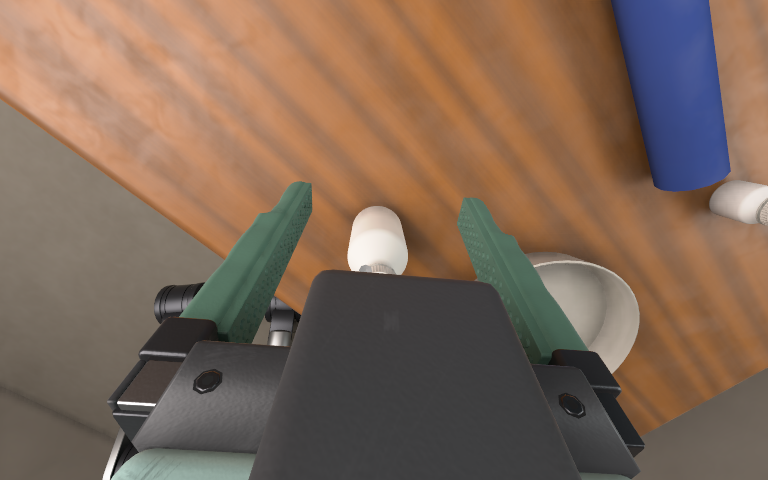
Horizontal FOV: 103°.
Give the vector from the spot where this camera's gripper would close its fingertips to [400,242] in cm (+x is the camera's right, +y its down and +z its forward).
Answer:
(1.4, 2.2, 12.3)

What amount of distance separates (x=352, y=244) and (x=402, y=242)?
4.8cm

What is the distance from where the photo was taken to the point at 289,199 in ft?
0.464

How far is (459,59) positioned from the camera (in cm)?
30.9

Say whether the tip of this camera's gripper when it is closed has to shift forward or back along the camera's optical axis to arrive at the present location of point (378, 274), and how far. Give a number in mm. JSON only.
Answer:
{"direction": "back", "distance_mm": 117}

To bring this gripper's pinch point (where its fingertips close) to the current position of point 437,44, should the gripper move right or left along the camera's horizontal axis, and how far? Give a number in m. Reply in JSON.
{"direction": "right", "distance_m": 0.052}

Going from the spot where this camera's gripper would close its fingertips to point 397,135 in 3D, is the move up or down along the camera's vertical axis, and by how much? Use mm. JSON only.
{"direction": "up", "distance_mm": 95}

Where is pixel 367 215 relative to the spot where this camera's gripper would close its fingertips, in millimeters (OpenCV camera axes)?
(-19, -7, 167)

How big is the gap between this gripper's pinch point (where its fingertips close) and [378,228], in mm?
125

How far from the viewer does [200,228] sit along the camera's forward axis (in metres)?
0.370

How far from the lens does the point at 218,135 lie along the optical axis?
1.083 feet

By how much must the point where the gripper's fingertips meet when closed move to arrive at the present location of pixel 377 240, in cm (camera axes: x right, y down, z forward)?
(-0.7, 2.0, 11.3)

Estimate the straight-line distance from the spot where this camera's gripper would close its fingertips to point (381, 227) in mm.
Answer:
128

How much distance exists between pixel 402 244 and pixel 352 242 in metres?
0.048

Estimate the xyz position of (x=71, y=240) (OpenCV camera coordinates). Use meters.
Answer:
(-1.213, 0.002, 1.190)

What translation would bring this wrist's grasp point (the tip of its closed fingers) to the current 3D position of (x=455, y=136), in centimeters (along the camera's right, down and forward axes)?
(7.7, -9.4, 17.0)

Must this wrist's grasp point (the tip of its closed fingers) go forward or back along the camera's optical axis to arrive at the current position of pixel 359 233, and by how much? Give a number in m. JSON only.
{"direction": "forward", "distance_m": 0.128}

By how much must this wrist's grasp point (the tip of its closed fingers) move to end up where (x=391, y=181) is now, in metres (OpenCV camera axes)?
(0.007, -0.048, 0.188)

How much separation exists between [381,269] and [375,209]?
4.64 inches

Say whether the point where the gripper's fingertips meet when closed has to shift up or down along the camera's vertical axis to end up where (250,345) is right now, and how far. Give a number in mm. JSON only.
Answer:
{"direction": "down", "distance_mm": 41}
